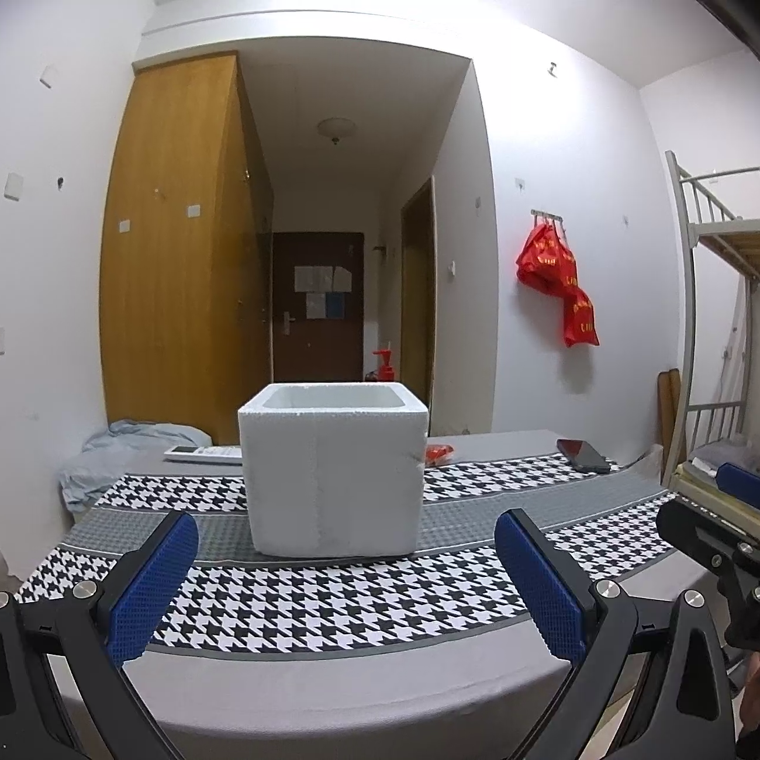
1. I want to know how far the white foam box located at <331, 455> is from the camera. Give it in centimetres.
approx. 33.1 centimetres
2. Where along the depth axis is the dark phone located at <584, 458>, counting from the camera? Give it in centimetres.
approx. 58.1 centimetres
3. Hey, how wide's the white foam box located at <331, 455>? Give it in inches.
approx. 6.8 inches
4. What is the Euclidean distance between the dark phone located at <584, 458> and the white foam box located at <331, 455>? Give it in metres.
approx. 0.539 metres
